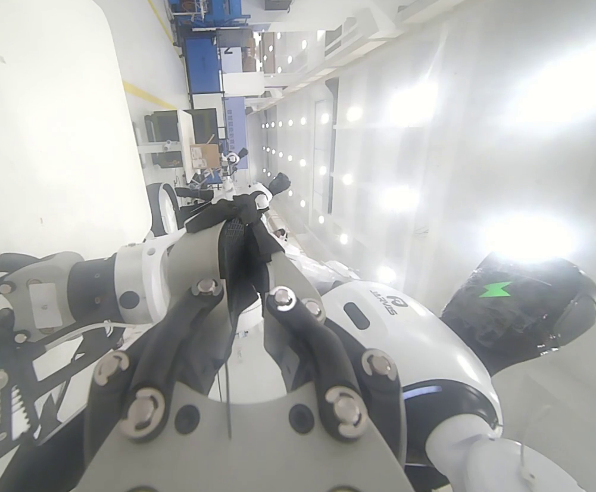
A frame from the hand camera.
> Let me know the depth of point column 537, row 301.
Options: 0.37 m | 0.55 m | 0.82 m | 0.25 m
0.55 m
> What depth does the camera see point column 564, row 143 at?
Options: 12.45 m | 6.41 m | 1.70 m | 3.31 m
3.31 m
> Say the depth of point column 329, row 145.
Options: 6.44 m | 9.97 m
6.44 m
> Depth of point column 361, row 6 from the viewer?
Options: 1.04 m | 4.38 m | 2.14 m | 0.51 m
4.38 m
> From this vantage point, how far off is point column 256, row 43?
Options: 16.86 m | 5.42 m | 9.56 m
5.42 m
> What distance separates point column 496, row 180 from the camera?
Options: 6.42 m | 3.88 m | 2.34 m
3.88 m
